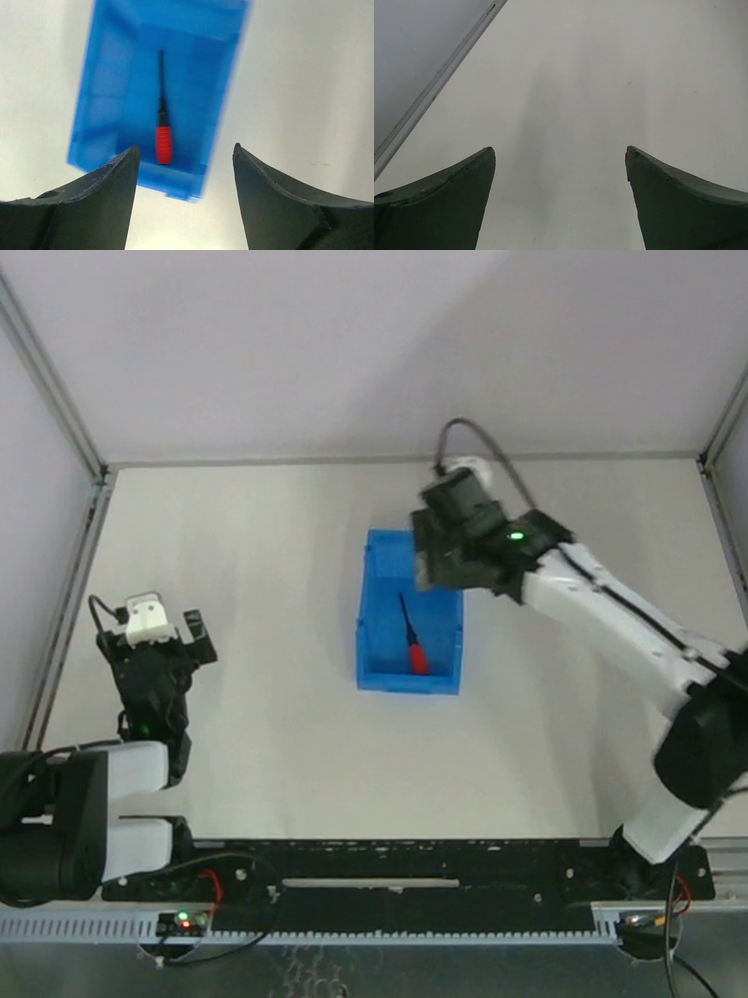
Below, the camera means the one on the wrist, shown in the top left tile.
Input: Which is closer to the hand's fingertips, the screwdriver at [163, 143] or the bin at [96, 104]?
[A] the screwdriver [B] the bin
Output: B
